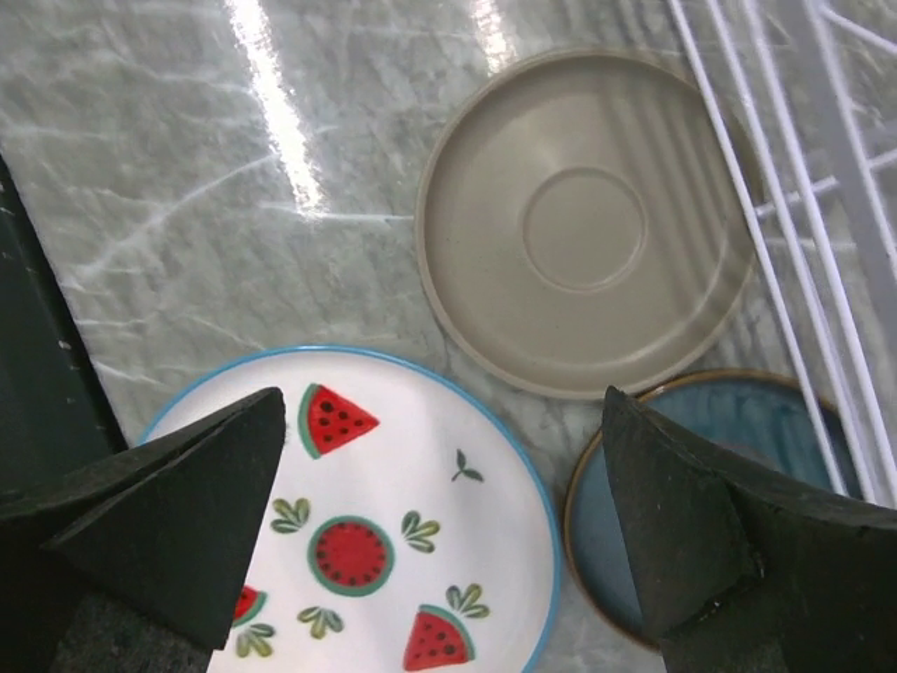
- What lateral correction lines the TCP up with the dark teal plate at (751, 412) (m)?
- Best guess: 0.135 meters to the right.
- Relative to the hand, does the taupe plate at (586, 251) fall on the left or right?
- Confirmed: right.
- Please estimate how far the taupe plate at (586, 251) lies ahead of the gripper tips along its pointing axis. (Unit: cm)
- The taupe plate at (586, 251) is 10.2 centimeters ahead.
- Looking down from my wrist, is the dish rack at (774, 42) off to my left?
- No
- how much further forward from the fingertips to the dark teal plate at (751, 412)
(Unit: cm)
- Close to 4.9 centimeters.
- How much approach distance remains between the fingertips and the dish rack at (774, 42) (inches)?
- Around 6.2 inches to go.
